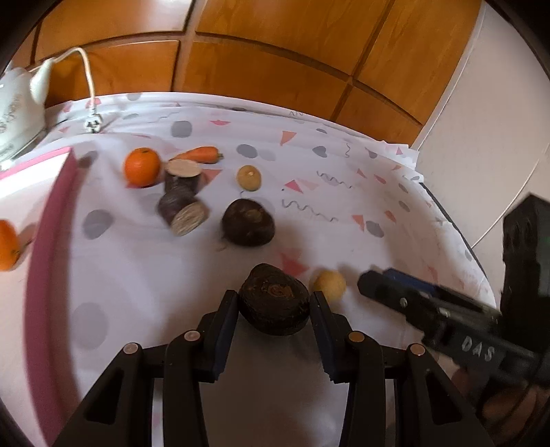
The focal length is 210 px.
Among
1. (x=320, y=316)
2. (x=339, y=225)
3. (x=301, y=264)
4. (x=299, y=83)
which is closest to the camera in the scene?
(x=320, y=316)

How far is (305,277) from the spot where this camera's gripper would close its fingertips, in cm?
4.9

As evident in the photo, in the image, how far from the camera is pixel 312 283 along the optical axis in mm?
168

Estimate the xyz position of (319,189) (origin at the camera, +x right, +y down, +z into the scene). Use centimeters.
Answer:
(6.2, -6.7, 27.5)

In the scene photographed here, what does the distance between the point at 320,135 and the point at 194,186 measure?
13.60 inches

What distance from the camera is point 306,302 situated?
0.120 m

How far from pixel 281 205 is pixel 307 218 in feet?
0.103

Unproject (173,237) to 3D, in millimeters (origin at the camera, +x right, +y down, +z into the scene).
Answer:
(-77, -2, 151)

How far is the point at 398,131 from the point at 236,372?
754 mm

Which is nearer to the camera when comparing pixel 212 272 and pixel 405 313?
pixel 405 313

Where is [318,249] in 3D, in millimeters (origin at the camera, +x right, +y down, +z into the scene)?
(43, 10, 197)

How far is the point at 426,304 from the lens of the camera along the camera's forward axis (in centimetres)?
9.1

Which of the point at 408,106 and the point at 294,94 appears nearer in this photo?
the point at 294,94

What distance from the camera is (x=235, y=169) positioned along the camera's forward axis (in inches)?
9.54

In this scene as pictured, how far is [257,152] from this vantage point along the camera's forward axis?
286 mm

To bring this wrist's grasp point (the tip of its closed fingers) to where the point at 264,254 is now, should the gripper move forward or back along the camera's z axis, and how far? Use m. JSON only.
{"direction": "forward", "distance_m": 0.041}

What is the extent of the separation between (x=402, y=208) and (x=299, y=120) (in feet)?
0.961

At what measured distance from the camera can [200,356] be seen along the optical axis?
0.068 m

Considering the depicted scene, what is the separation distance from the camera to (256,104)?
1.242ft

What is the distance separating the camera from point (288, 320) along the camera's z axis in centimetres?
11.1

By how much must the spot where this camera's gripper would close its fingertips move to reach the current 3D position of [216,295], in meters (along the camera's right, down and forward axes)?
(-0.038, 0.003, 0.004)

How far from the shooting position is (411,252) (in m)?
0.255

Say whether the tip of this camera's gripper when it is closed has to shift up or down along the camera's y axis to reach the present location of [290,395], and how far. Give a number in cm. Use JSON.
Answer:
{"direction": "down", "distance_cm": 6.1}

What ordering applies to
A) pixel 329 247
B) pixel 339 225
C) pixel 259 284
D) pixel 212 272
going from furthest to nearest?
pixel 339 225 → pixel 329 247 → pixel 212 272 → pixel 259 284

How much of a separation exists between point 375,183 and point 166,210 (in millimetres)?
369

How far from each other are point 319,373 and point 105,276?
0.520 feet

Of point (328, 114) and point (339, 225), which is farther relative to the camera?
point (328, 114)
